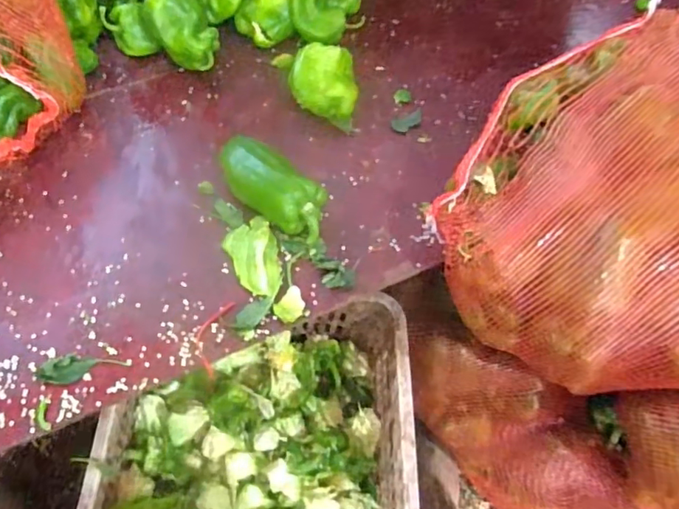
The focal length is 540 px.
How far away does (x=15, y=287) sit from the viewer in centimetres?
57.4

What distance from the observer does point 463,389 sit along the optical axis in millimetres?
776

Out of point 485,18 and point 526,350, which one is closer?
point 526,350

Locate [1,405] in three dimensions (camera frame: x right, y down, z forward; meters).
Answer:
(-0.340, 0.152, 0.498)

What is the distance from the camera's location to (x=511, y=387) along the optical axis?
2.470ft

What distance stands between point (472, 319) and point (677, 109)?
0.313 metres

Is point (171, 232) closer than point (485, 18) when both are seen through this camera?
Yes

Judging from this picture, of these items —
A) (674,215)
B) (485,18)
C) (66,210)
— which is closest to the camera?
(674,215)

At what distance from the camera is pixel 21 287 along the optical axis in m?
0.574

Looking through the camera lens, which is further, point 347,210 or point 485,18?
point 485,18

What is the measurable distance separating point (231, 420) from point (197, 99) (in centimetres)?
46.8

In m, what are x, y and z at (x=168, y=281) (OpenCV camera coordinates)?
(-0.201, 0.032, 0.607)

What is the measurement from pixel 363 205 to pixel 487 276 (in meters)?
0.191

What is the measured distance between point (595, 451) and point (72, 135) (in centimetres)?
82.3

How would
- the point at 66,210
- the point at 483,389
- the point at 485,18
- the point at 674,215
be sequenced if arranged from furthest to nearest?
the point at 485,18
the point at 483,389
the point at 66,210
the point at 674,215

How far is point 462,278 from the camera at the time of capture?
24.40 inches

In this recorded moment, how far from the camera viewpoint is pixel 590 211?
0.589 metres

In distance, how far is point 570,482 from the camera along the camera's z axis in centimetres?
76.6

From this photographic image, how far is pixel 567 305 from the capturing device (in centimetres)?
59.7

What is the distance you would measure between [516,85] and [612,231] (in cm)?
22.6

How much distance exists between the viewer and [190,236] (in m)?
0.645

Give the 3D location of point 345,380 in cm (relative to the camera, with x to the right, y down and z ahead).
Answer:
(0.5, 18.0, 77.6)

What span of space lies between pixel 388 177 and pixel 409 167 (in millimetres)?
36
